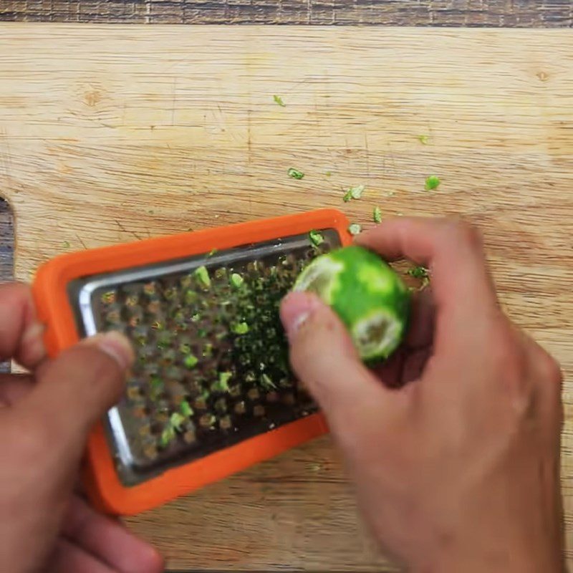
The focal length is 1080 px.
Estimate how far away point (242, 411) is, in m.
0.431
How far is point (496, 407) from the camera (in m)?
0.379
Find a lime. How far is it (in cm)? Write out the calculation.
Pixel: (362, 298)
Edge pixels: (323, 255), (399, 344)
Span in pixels = sqrt((399 - 323)**2 + (344 - 255)**2) = 117 px
True span ~ 4.4 cm
Depth = focal length * true span / span in pixels = 1080 * 4.4 / 117 = 40.6 cm
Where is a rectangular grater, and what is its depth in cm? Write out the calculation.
Pixel: (190, 352)
Edge pixels: (122, 513), (246, 223)
Span in pixels = sqrt((246 - 122)**2 + (513 - 223)**2) = 315 px
True span ~ 12.4 cm
Depth = focal length * true span / span in pixels = 1080 * 12.4 / 315 = 42.5 cm
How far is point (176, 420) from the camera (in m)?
0.414
